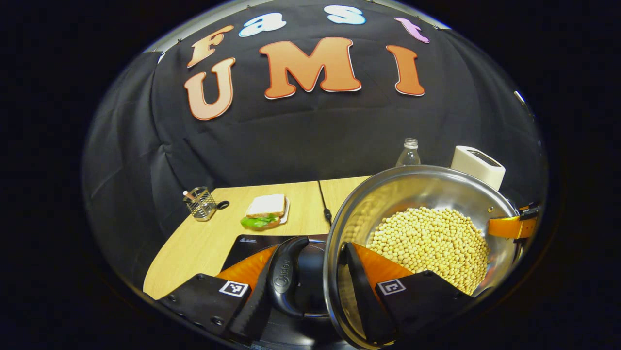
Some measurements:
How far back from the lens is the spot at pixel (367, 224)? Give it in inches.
7.2
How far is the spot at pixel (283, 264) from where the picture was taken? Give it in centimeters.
9.5
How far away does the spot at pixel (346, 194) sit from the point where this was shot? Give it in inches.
20.4
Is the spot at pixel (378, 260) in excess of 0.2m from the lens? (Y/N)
N
